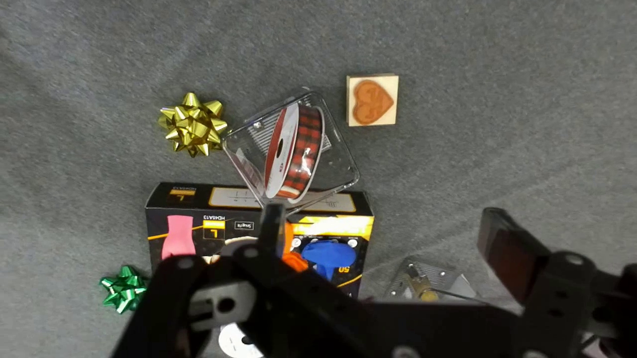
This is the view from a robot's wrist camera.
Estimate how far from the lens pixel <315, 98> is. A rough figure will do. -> 38 cm
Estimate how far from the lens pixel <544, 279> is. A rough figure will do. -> 10 cm
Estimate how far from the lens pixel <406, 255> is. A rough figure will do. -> 50 cm
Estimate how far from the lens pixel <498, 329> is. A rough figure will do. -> 9 cm
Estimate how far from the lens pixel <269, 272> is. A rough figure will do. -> 10 cm
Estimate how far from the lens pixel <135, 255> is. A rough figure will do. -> 46 cm
